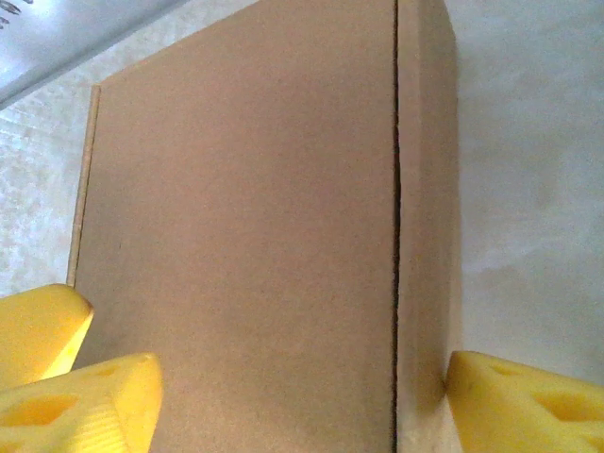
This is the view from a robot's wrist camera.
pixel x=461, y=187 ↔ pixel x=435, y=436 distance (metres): 0.077
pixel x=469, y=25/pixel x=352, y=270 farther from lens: pixel x=469, y=25
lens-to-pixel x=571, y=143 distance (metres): 0.109
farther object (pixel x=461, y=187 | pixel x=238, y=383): pixel x=461, y=187
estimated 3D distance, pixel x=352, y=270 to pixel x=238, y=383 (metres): 0.048
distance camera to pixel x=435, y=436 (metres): 0.091
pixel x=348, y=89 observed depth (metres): 0.096
